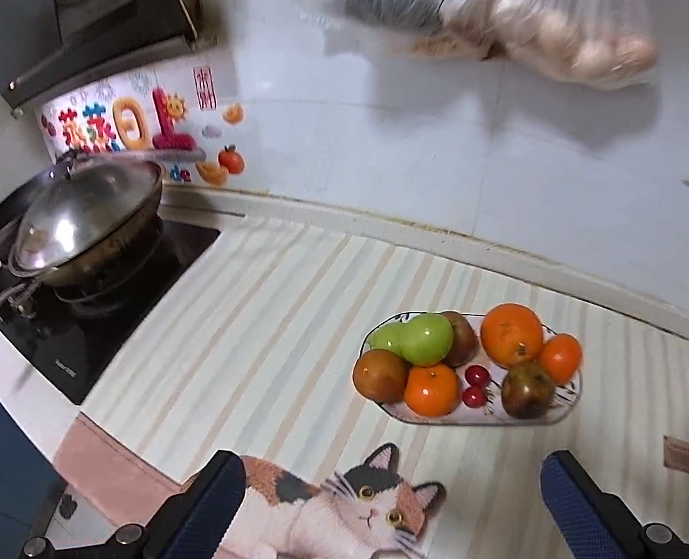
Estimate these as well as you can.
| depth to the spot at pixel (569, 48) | 268 mm |
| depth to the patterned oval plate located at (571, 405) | 397 mm |
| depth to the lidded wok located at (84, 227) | 477 mm |
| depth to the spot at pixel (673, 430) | 344 mm |
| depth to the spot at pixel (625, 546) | 50 mm |
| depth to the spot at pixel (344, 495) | 348 mm |
